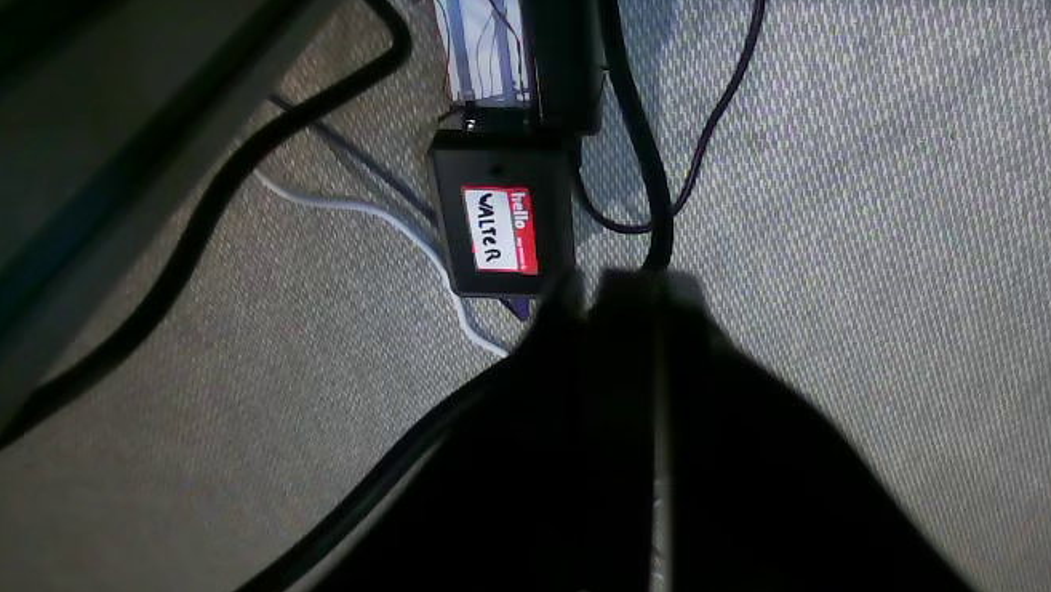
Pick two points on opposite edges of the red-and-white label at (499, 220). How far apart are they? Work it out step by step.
Actual span ≈ 6.1 cm
Edge pixels: (496, 185), (504, 273)
Apparent span = √((504 - 496)² + (273 - 185)²) = 88 px
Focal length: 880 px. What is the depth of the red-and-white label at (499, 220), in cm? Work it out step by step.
Depth = focal length × actual span / apparent span = 880 × 6.1 / 88 = 61.0 cm
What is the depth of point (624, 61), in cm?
58.0
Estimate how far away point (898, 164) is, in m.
0.63
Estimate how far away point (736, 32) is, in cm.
57.8
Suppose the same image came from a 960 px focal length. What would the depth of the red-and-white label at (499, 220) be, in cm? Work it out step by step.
Depth = focal length × actual span / apparent span = 960 × 6.1 / 88 = 66.5 cm
